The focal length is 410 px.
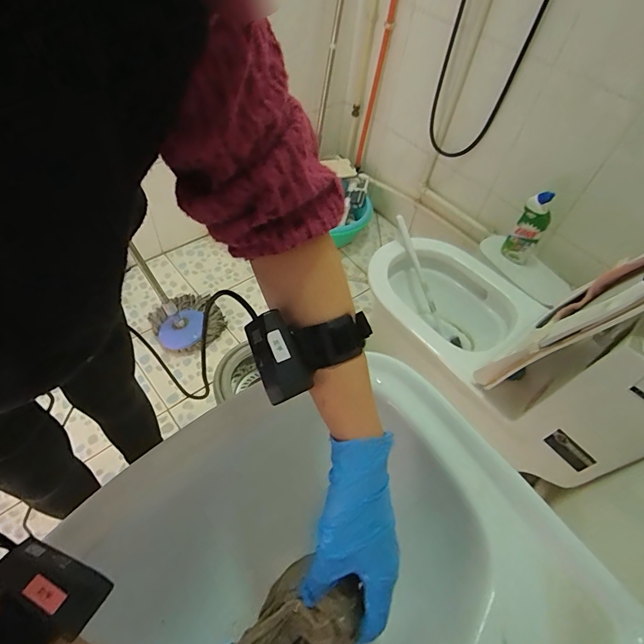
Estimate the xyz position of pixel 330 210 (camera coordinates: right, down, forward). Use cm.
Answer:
(0.7, -8.9, 32.4)

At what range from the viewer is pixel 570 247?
4.047ft

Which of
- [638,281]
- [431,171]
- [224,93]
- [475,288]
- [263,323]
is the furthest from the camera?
[431,171]

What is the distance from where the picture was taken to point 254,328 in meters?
0.325

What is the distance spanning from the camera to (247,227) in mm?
296

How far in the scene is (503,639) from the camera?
13.38 inches

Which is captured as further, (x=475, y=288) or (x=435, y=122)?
(x=435, y=122)

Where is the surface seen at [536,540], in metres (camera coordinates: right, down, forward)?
(0.192, 0.195, 0.375)

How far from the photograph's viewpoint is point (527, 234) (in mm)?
1161

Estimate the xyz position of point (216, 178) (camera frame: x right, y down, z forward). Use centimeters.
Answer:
(-7.3, -10.0, 28.1)

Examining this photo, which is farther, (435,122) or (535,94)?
(435,122)

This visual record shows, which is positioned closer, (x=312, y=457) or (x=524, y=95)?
(x=312, y=457)

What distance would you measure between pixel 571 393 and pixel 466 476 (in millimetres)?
445

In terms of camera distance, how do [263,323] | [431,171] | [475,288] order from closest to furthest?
[263,323], [475,288], [431,171]

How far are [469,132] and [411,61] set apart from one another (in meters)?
0.294

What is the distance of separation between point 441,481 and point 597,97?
118.0cm

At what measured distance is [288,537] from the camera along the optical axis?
0.473 meters

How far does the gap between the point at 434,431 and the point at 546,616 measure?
17.0 cm

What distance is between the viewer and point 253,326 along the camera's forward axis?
0.327 meters

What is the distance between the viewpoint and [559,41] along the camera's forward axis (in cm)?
102.2

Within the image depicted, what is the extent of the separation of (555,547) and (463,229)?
4.045ft

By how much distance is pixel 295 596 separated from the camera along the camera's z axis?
341 millimetres

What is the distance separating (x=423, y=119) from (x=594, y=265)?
27.76 inches
